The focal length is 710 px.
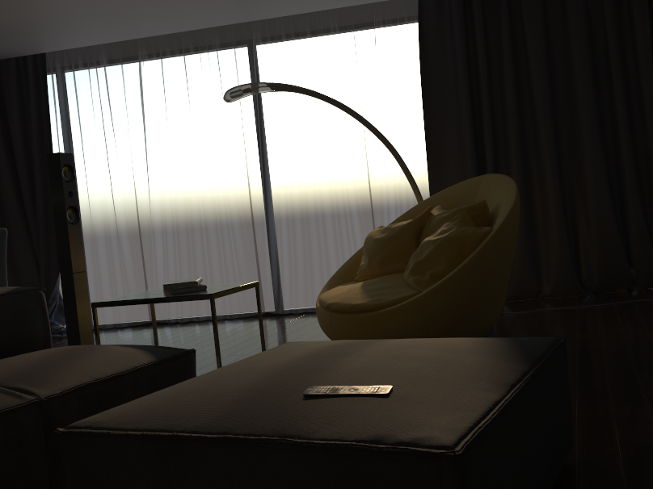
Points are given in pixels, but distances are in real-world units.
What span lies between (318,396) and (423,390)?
0.24 metres

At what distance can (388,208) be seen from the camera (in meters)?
6.11

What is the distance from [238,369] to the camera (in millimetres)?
2043

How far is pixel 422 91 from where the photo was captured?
5.64 m

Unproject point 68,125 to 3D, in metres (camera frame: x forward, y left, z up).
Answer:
(6.90, 2.41, 1.12)

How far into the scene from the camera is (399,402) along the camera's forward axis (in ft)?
5.13

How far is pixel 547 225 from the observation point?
18.2 ft

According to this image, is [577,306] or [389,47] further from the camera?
[389,47]

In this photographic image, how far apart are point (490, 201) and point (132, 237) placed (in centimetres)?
386

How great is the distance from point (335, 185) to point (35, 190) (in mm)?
2773

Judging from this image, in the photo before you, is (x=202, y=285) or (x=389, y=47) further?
(x=389, y=47)

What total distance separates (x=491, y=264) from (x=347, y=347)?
1.54 metres

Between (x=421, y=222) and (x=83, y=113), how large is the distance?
395 centimetres

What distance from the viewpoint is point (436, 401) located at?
156 cm

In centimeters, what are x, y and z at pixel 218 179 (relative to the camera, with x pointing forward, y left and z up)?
(654, 97, 59)

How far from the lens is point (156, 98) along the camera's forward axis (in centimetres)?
662

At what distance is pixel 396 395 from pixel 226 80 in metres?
5.31

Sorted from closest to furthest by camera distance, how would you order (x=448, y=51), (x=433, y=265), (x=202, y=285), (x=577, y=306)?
(x=202, y=285) → (x=433, y=265) → (x=577, y=306) → (x=448, y=51)

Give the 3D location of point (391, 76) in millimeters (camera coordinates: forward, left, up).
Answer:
(6077, -562, 1453)

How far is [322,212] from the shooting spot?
20.6 ft

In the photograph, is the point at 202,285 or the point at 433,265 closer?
the point at 202,285

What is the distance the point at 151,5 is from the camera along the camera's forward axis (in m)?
5.27

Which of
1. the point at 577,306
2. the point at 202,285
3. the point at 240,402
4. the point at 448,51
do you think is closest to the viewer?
the point at 240,402
